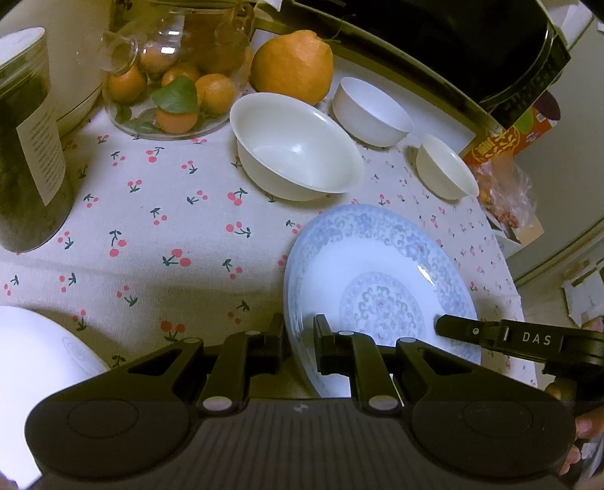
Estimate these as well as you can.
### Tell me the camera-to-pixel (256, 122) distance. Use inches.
8.6 in

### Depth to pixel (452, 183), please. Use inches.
12.1 in

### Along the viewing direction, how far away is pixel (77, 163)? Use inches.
6.2 in

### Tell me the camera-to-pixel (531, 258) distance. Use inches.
25.6 in

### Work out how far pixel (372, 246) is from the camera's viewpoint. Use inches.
9.0 in

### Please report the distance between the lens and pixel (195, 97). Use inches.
7.3 in

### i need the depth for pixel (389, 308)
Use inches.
8.1 in

